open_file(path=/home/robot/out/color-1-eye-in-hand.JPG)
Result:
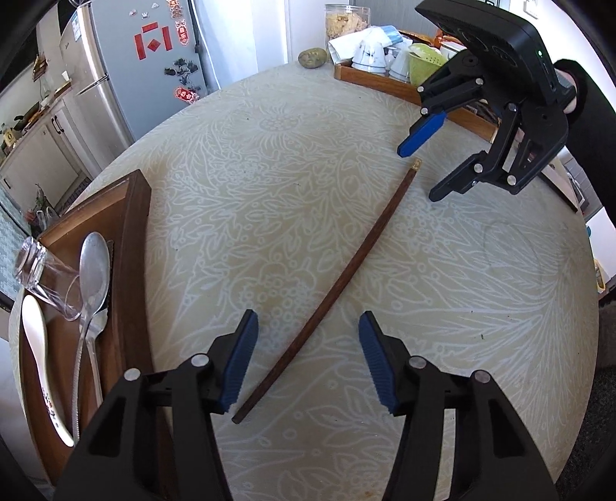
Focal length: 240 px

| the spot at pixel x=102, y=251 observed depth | 11.2 centimetres |
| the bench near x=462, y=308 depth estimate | 12.7 centimetres |
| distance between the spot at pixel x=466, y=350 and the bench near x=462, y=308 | 2.8 centimetres |
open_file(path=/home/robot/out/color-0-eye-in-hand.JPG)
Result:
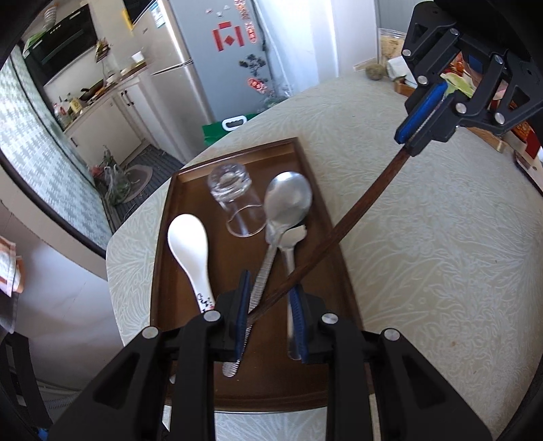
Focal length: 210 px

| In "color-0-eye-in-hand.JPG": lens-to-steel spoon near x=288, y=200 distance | 19.6 centimetres |
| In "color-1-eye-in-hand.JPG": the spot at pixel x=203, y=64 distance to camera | 62.2 centimetres |
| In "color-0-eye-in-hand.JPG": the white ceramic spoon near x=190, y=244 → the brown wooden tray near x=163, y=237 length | 3.9 centimetres |
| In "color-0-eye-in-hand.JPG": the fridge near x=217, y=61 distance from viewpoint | 60.3 centimetres |
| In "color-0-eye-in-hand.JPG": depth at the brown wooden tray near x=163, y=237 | 20.7 centimetres |
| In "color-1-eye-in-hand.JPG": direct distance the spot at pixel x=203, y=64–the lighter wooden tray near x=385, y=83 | 77.3 centimetres |
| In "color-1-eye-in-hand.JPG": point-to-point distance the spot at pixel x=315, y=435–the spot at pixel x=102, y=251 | 16.8 centimetres |
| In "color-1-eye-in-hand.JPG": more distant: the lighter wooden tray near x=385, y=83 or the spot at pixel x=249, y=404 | the lighter wooden tray near x=385, y=83 |
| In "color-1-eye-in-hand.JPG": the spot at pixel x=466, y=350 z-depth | 11.4 centimetres |
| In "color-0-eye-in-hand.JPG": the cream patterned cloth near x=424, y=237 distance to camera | 17.4 centimetres |
